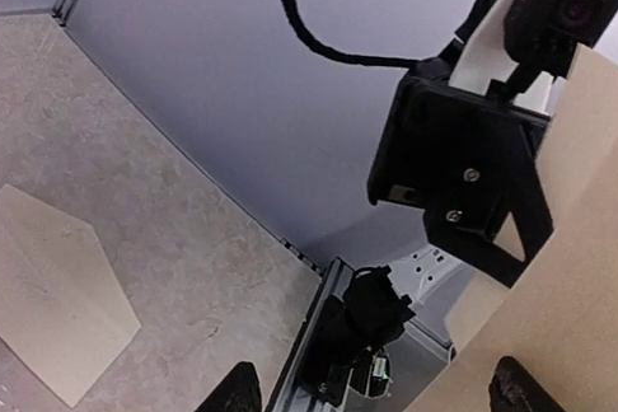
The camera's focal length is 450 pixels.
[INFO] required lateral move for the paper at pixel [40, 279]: left
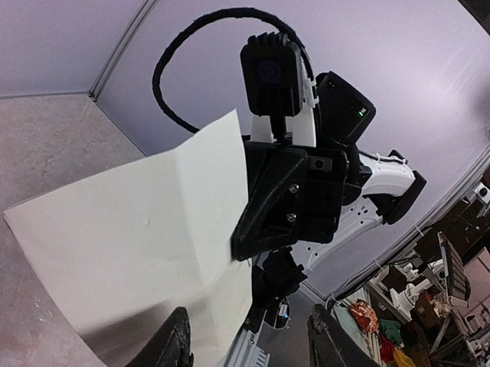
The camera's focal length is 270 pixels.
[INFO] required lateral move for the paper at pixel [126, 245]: left
